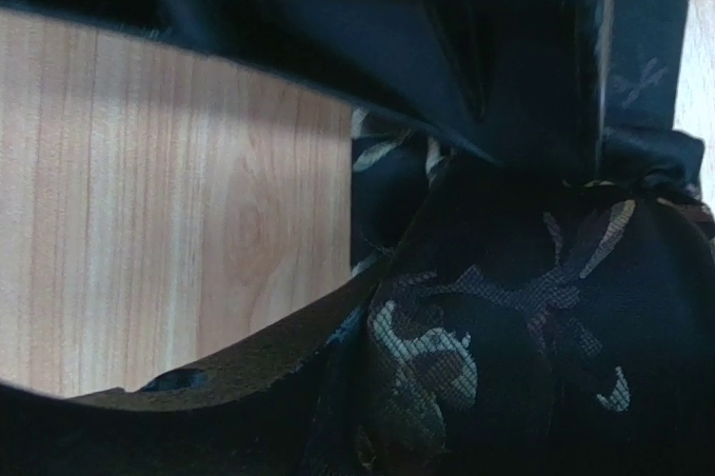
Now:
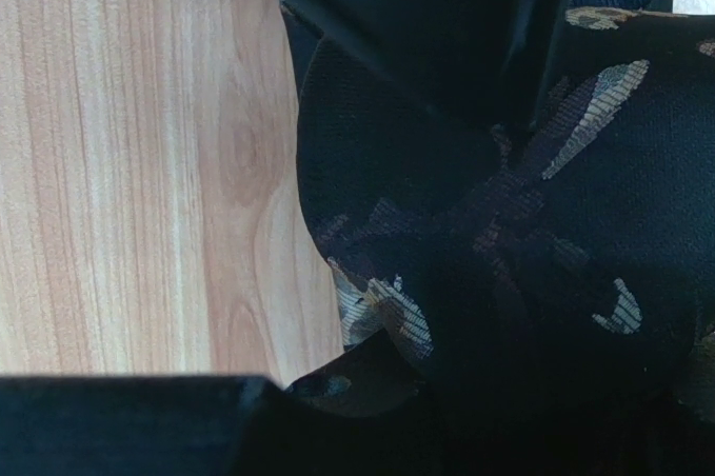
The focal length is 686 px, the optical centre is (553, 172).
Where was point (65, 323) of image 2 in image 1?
hidden
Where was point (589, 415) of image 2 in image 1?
moved
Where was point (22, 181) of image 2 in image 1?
[18, 261]
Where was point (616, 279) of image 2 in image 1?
moved
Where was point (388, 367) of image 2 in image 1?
on the gripper
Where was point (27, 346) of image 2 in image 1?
out of view
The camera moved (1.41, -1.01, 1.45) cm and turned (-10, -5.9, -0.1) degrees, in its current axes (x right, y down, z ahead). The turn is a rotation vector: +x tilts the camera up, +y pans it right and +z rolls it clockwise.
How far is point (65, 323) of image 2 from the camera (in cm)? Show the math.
Same point in image 1: hidden, so can't triangulate
Estimated depth: about 15.9 cm
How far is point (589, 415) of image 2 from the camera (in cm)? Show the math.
Same point in image 1: it moved, so can't triangulate
Estimated depth: about 8.2 cm
